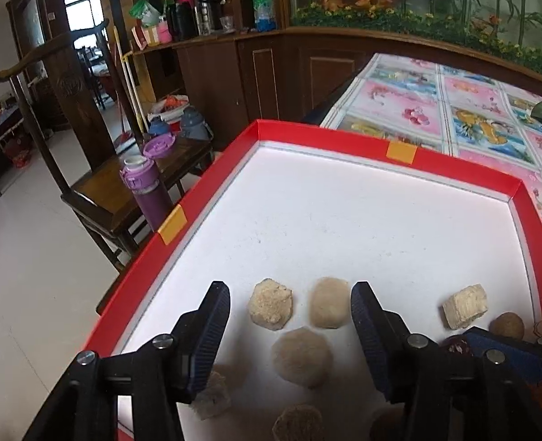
What is the distance between the camera and point x=379, y=48? Answer: ~1025 millimetres
What is the distance between the camera and point x=333, y=297? Answer: ~137 millimetres
dist the brown round fruit at x=507, y=325 to the pale cube at x=465, y=307? Answer: ~35 millimetres
the depth at point x=167, y=40? Answer: ~1309 millimetres
